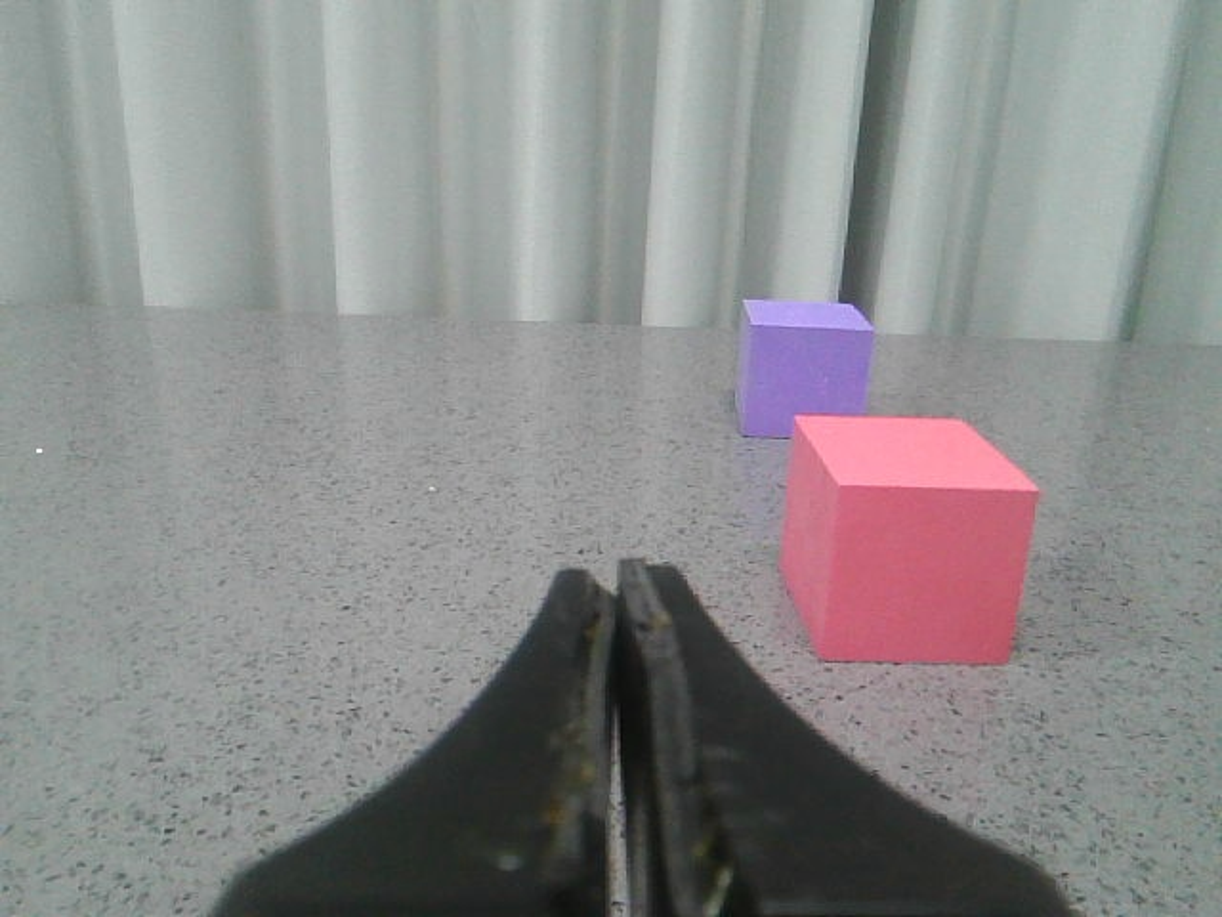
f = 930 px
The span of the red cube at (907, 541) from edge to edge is 8.2 centimetres.
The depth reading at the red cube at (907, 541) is 27.7 centimetres.
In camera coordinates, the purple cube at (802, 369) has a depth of 46.8 centimetres.
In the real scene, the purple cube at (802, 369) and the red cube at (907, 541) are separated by 20.1 centimetres, point to point.
